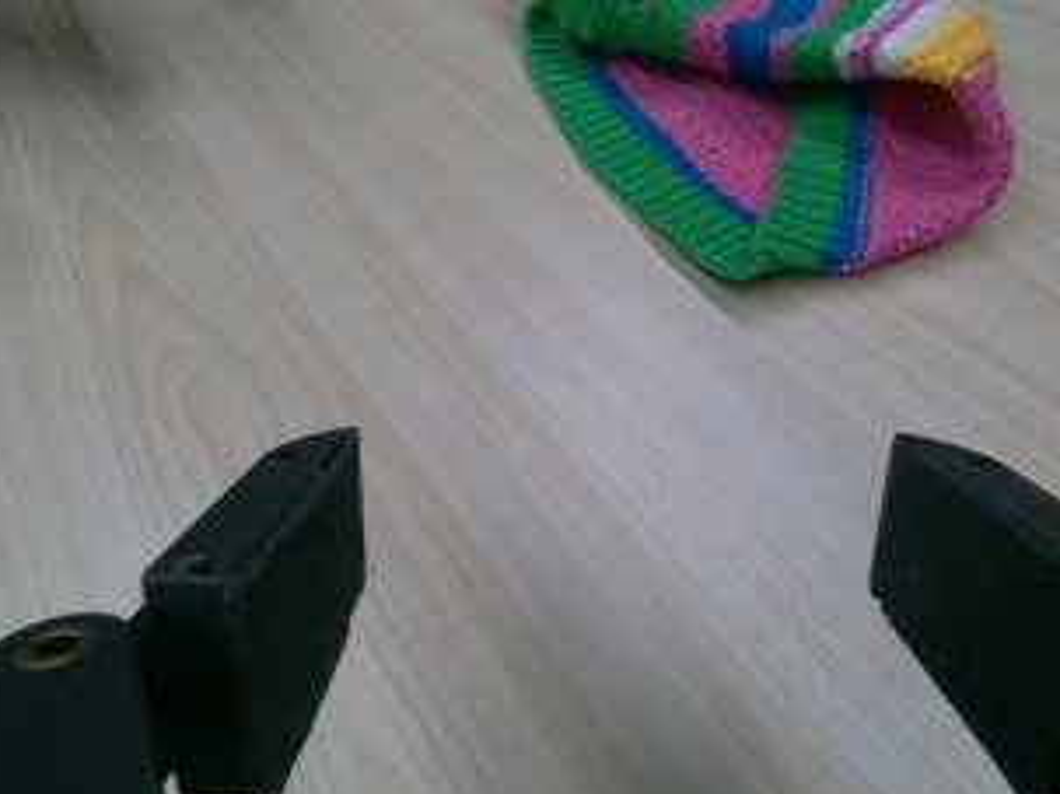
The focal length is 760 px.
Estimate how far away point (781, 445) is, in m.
0.165
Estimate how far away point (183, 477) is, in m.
0.179
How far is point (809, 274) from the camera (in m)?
0.190
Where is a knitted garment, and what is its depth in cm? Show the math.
Position in the image: (788, 124)
Edges: (571, 139), (1012, 139)
Span in pixels = 1012 − 571 = 441 px
Physical span ≈ 11.4 cm
Distance = focal length × physical span / span in pixels = 760 × 11.4 / 441 = 19.6 cm
